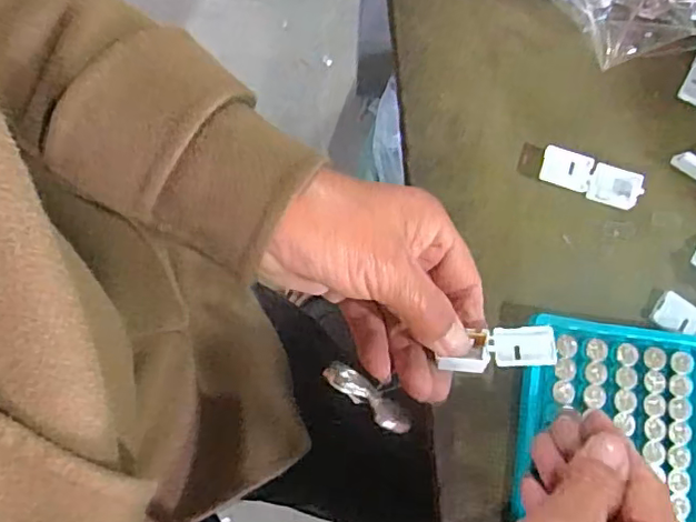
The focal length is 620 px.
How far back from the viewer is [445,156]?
0.350m

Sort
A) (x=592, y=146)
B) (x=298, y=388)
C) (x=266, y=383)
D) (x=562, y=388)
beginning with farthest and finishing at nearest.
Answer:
(x=298, y=388) → (x=266, y=383) → (x=592, y=146) → (x=562, y=388)

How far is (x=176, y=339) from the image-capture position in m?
0.379

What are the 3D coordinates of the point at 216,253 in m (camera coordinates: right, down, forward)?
(-0.059, -0.003, 0.278)

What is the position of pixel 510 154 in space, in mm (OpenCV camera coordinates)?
(91, -59, 348)

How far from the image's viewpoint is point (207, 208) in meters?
0.269

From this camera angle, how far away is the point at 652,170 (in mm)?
346

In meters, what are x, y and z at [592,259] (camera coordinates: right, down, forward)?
(0.134, -0.001, 0.341)

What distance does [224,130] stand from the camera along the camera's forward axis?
261 millimetres

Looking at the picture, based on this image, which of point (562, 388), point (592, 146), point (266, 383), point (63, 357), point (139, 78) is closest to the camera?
point (63, 357)

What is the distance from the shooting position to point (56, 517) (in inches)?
8.37

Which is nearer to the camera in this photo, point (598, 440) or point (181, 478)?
point (598, 440)

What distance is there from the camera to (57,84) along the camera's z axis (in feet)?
0.836

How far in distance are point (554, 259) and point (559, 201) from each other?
0.104ft

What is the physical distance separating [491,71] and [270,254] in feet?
0.586

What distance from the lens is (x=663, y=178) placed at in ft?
1.136

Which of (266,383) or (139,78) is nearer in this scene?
(139,78)

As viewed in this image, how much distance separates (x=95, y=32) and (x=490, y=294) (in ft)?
0.760

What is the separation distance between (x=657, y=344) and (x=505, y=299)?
78 mm

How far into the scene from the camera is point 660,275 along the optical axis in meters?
0.342

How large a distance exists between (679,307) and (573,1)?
183 millimetres

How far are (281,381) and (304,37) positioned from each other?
88.1 centimetres

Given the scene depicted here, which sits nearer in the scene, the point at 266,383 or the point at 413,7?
the point at 413,7
